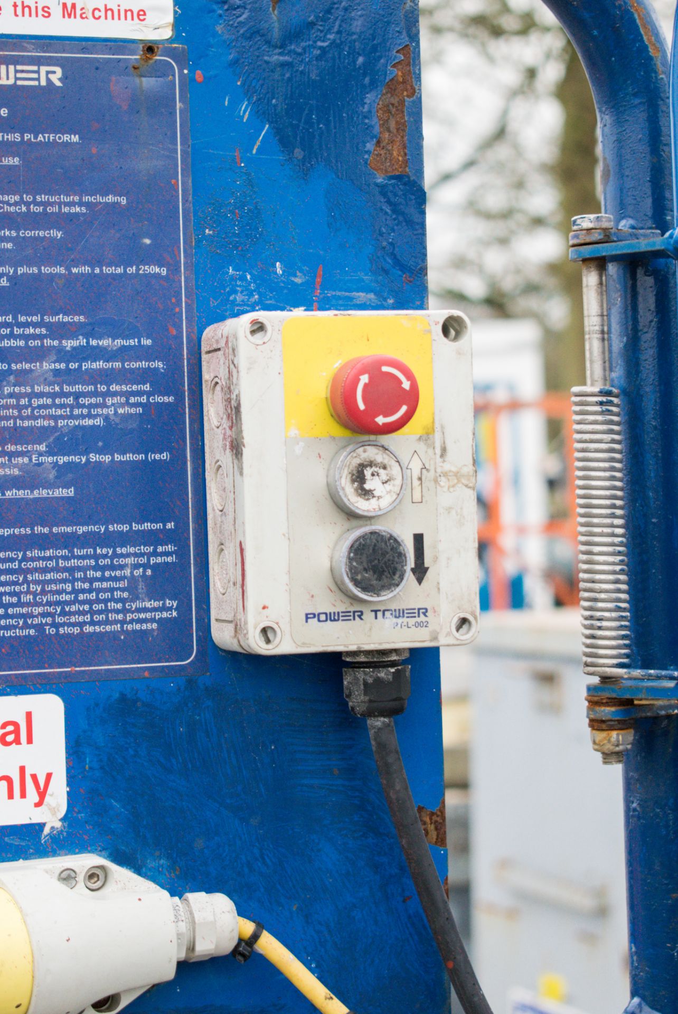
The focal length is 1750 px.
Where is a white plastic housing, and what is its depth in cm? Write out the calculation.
Location: (299, 469)
Edges: (326, 313), (341, 648)
Span in the image = sqrt((341 - 326)^2 + (648 - 313)^2) = 335 px
Physical span ≈ 14.9 cm
Distance = focal length * physical span / span in the image = 1750 * 14.9 / 335 = 77.8 cm
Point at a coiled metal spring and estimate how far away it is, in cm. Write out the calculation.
Location: (600, 532)
Edges: (596, 387), (606, 675)
Span in the image = sqrt((606 - 596)^2 + (675 - 387)^2) = 288 px
Physical span ≈ 13.4 cm
Distance = focal length * physical span / span in the image = 1750 * 13.4 / 288 = 81.4 cm
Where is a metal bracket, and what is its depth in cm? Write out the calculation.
Location: (622, 244)
Edges: (570, 244), (677, 244)
Span in the image = 677 - 570 = 107 px
Physical span ≈ 5.0 cm
Distance = focal length * physical span / span in the image = 1750 * 5.0 / 107 = 81.8 cm
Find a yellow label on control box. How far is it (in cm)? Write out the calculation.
Location: (341, 346)
Edges: (283, 379), (432, 348)
Span in the image = sqrt((432 - 283)^2 + (379 - 348)^2) = 152 px
Physical span ≈ 6.8 cm
Distance = focal length * physical span / span in the image = 1750 * 6.8 / 152 = 78.3 cm
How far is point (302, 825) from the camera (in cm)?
82.5
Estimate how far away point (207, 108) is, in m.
0.818
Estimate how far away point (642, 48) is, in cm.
82.5
